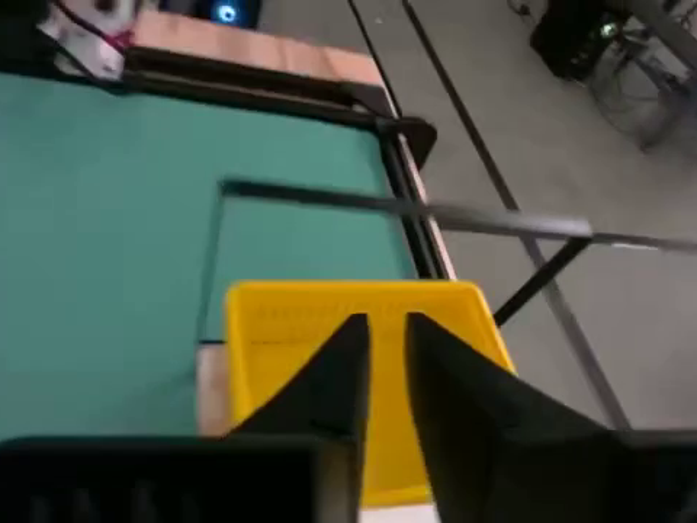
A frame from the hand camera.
[request] Estimate the camera's range to the surface at 124,70.
[reply] ~48.8 centimetres
[request] does the surface at 536,80 sit further than 530 centimetres away from the lens
[reply] No
[request] distance from camera to the surface at 471,430?
[reply] ~6.6 centimetres
[request] Tell me the distance between the surface at 124,70 and the surface at 612,160.
[reply] ~241.8 centimetres
[request] Range to the surface at 90,177?
[reply] ~40.6 centimetres
[request] Does the camera see the surface at 145,66 from a shorter distance than the surface at 612,160?
[reply] Yes
[request] I'd like the distance from the camera to the surface at 172,137.
[reply] ~46.4 centimetres
